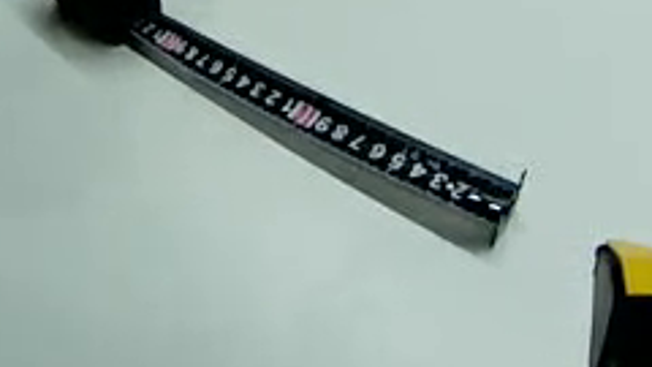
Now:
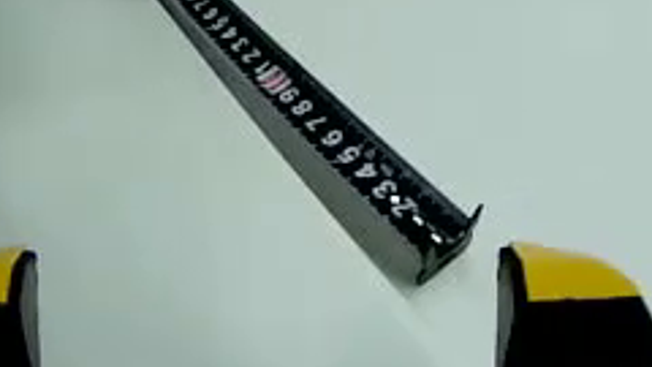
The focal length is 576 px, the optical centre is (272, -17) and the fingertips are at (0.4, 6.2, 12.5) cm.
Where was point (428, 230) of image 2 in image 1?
[486, 202]
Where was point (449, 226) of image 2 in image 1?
[501, 194]
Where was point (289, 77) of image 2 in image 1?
[317, 108]
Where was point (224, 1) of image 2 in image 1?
[223, 51]
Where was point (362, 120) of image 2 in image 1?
[397, 129]
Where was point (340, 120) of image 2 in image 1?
[379, 134]
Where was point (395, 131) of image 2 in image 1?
[420, 130]
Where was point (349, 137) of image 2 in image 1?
[391, 146]
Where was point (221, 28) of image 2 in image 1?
[233, 79]
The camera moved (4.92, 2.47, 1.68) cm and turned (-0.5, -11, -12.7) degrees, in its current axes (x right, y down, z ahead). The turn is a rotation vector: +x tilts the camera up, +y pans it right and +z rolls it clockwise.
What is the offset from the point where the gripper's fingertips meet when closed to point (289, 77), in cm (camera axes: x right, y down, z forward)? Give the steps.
Same point in image 1: (317, 108)
Lens distortion: small
Without the rotation = (317, 108) rotated by (0.5, 11, 12.7) degrees = (401, 126)
Parallax in x = 401 − 289 = 112 px
Pixels from centre = 401 − 272 = 129 px
Depth = (focal length × move right − pixels from centre × move ahead) / parallax = (576 × 4.92 − 129 × 1.68) / 112 = (2833.92 − 216.72) / 112 = 2617.2 / 112 = 23.4 cm
Right of the camera = (x − centre x) × depth / focal length = (289 − 272) × 23.4 / 576 = 0.7 cm
Down from the camera = (y − centre y) × depth / focal length = (77 − (-17)) × 23.4 / 576 = 3.8 cm
From the fingertips = (right, down, depth) − fingertips = (0.7, 3.8, 23.4) − (0.4, 6.2, 12.5) = (0.3, -2.4, 10.9) cm
Between the fingers? no
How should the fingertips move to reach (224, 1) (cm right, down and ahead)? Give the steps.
Same point in image 1: (223, 51)
Lens distortion: small
Without the rotation = (223, 51) rotated by (0.5, 11, 12.7) degrees = (320, 46)
Parallax in x = 320 − 224 = 96 px
Pixels from centre = 320 − 272 = 48 px
Depth = (focal length × move right − pixels from centre × move ahead) / parallax = (576 × 4.92 − 48 × 1.68) / 96 = (2833.92 − 80.64) / 96 = 2753.28 / 96 = 28.7 cm
Right of the camera = (x − centre x) × depth / focal length = (224 − 272) × 28.7 / 576 = -2.4 cm
Down from the camera = (y − centre y) × depth / focal length = (1 − (-17)) × 28.7 / 576 = 0.9 cm
From the fingertips = (right, down, depth) − fingertips = (-2.4, 0.9, 28.7) − (0.4, 6.2, 12.5) = (-2.8, -5.3, 16.2) cm
Between the fingers? no
